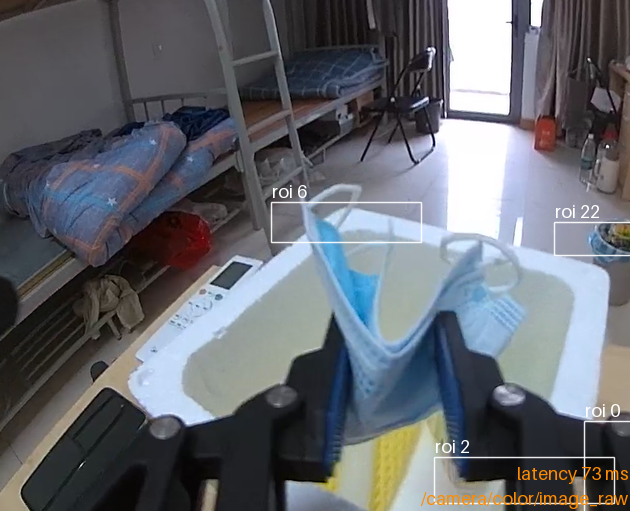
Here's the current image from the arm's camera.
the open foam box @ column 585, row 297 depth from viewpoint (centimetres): 15.2
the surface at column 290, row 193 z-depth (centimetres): 235.9
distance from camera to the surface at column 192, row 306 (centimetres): 42.1
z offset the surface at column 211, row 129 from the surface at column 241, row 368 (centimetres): 146.2
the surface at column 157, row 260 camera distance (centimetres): 172.7
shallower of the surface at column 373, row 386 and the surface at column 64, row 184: surface at column 373, row 386
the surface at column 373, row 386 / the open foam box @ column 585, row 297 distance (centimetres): 12.3
